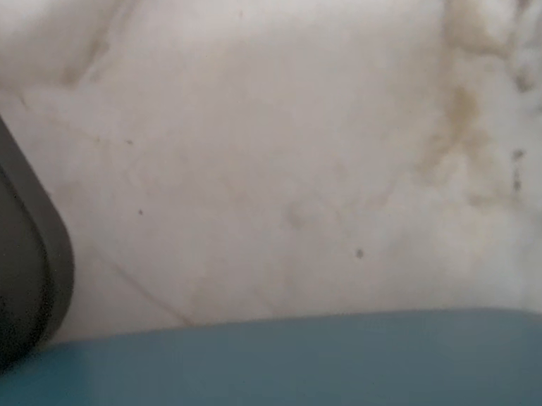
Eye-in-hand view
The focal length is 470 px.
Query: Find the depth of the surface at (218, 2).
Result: Close to 0.091m.
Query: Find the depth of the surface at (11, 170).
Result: Close to 0.083m.
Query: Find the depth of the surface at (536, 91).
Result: Close to 0.096m.
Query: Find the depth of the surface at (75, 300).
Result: Close to 0.092m.
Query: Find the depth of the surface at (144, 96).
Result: Close to 0.091m.
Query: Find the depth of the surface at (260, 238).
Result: Close to 0.094m.
